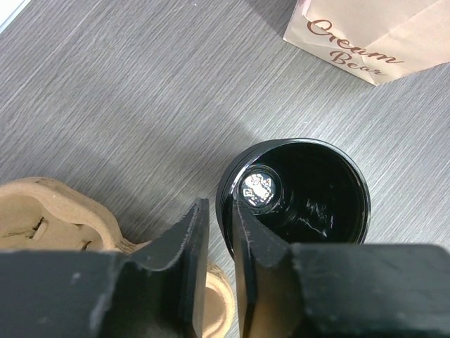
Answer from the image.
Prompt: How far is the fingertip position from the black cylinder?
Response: approx. 8.8 cm

